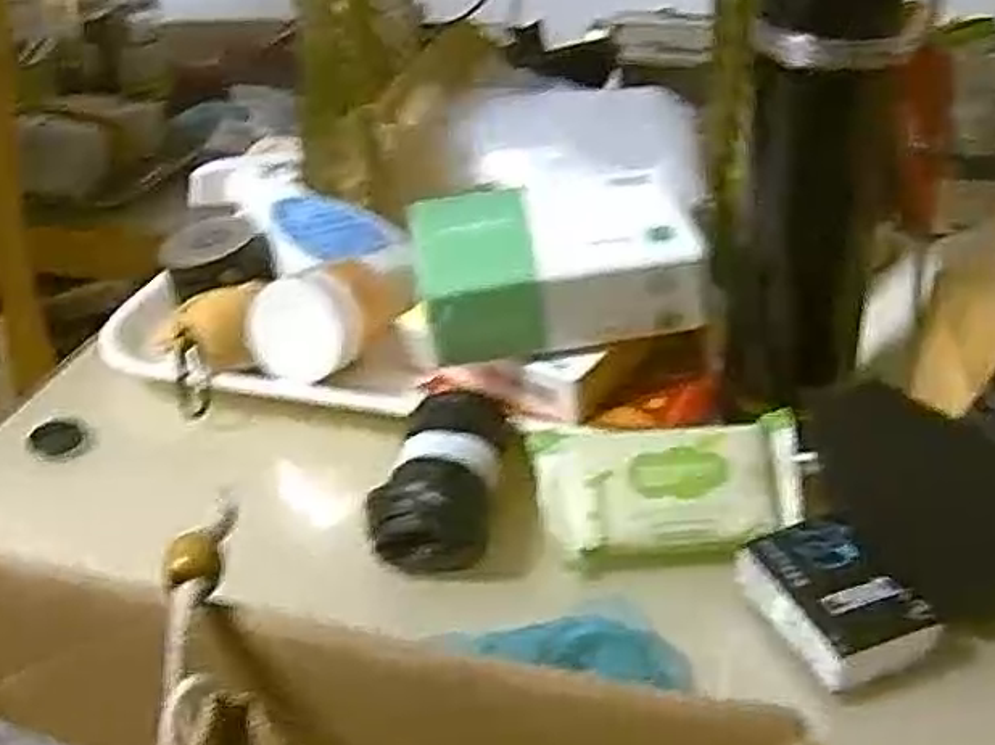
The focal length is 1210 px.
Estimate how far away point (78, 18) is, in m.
1.166
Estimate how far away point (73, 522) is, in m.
0.527
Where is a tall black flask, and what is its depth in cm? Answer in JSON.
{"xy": [844, 12], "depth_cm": 44.9}
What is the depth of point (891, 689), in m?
0.447
